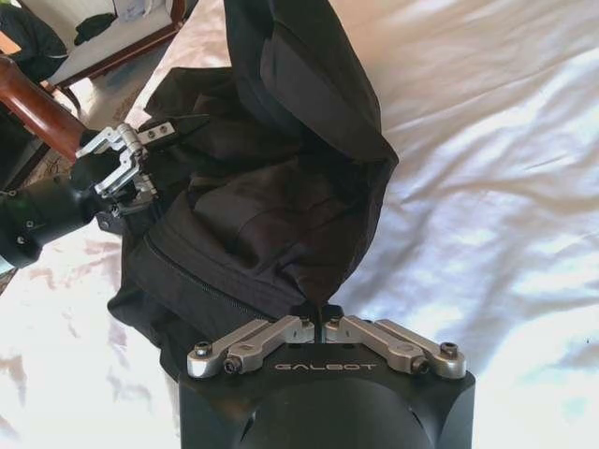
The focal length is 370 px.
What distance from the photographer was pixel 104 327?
1.611 feet

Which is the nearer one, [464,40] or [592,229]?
[592,229]

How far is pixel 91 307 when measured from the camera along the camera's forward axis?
0.525 m

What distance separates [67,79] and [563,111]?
409.1cm

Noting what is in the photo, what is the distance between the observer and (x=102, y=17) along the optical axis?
362.4 cm

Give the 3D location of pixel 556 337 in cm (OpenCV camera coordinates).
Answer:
(19.5, 8.2, 27.1)

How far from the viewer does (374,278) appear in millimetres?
360

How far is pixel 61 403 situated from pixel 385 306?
416mm

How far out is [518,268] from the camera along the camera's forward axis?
310mm

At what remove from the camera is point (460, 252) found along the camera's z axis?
339 millimetres

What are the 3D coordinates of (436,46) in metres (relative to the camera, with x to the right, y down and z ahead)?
(0.199, -0.256, 0.513)

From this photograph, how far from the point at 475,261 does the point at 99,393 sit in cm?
44.3

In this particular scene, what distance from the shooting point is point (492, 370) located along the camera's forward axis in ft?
0.908

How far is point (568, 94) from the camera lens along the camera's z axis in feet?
1.247

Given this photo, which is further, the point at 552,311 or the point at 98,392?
the point at 98,392

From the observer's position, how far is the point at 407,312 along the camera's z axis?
0.330 meters

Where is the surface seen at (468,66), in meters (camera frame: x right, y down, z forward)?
(0.220, -0.204, 0.461)

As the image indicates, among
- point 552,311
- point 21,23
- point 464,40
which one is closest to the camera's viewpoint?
point 552,311

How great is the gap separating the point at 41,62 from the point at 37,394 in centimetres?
382.3

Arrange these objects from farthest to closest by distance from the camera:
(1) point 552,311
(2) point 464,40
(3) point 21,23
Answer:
1. (3) point 21,23
2. (2) point 464,40
3. (1) point 552,311

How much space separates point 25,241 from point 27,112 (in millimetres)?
748

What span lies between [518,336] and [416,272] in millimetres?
96

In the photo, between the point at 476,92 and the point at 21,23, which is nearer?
the point at 476,92
